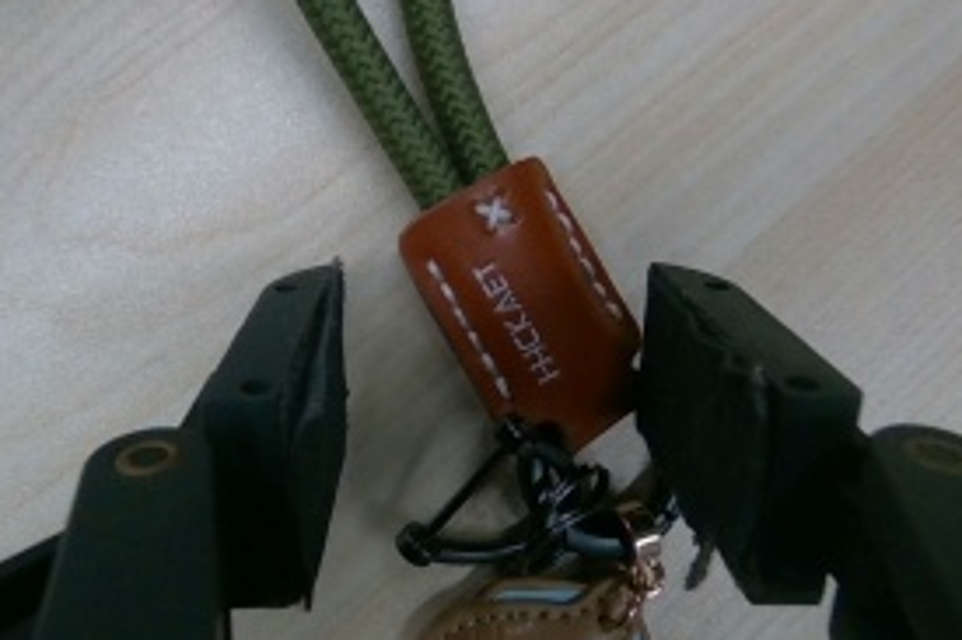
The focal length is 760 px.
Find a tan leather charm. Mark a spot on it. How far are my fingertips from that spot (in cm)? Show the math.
Where the fingertips would meet: pixel (497, 320), depth ≈ 11.4 cm
Tan leather charm: pixel (512, 285), depth ≈ 10.2 cm
Forward = object depth - fingertip depth = 10.2 - 11.4 = -1.2 cm
Right of the fingertips ≈ 0.1 cm
Down from the fingertips ≈ -0.5 cm
Distance = sqrt(forward^2 + right^2 + down^2) = sqrt((-1.2)^2 + 0.1^2 + (-0.5)^2) = 1.3 cm
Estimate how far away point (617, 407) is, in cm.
10.7
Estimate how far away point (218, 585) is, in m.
0.053
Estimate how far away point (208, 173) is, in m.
0.109
